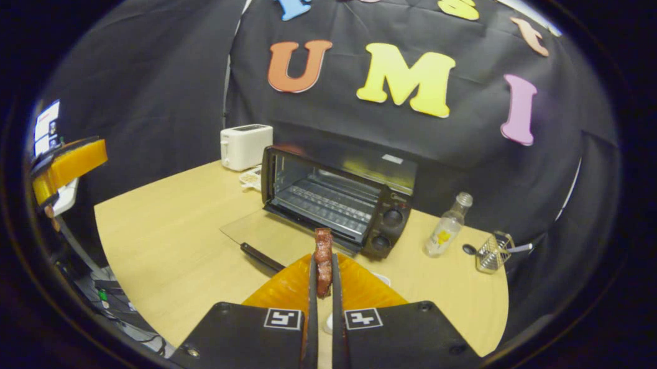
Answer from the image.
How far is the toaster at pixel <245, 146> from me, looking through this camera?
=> 729 millimeters.
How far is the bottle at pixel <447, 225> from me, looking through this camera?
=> 411 millimeters.
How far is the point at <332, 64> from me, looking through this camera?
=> 685 millimeters.
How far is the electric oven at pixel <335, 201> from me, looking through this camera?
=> 593 millimeters.
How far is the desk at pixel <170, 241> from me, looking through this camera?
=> 356 millimeters.
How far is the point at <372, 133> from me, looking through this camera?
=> 741 millimeters.
